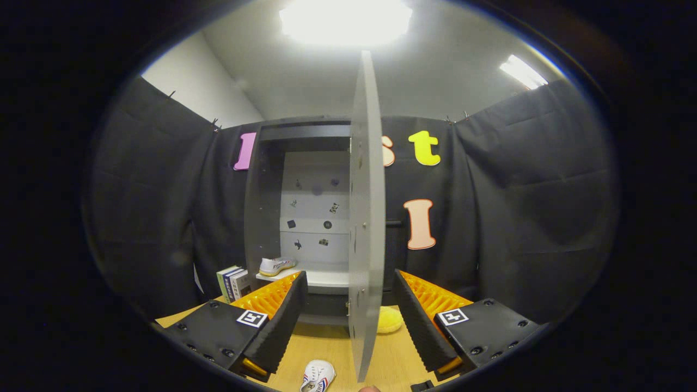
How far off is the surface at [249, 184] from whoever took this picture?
about 356 millimetres
